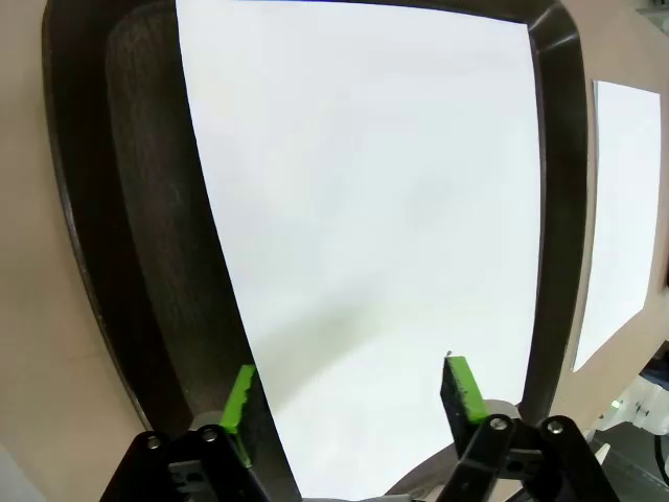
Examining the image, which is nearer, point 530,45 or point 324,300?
point 324,300

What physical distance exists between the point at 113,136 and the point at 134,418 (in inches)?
4.97

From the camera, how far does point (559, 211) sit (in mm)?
244

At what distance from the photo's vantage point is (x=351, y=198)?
16.3cm

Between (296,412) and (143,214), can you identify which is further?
(296,412)

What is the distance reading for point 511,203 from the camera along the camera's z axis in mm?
216

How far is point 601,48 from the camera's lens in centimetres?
24.4

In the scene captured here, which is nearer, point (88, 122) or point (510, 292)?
point (88, 122)

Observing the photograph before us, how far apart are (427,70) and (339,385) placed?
0.535 feet

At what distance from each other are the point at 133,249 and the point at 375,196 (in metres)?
0.10

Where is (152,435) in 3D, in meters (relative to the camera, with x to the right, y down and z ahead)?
(-0.054, 0.053, 0.095)

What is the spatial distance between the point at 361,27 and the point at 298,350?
0.15 meters

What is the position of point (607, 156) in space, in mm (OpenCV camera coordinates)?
(251, -92, 276)

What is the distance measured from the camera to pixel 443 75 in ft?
0.55

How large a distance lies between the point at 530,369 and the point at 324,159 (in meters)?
0.26

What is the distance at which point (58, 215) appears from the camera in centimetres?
11.8

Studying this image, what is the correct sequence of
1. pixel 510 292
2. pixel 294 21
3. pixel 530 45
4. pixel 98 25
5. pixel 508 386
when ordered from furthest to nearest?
pixel 508 386 > pixel 510 292 > pixel 530 45 > pixel 294 21 > pixel 98 25

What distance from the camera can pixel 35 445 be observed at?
12.9 cm

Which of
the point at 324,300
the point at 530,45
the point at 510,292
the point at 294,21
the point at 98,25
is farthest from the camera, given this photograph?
the point at 510,292

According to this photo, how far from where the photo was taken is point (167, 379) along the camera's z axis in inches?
5.95

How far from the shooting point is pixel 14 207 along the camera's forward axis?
0.11 metres

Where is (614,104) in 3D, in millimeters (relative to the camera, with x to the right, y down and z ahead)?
(265, -144, 268)

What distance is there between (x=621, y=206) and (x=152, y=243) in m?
0.41
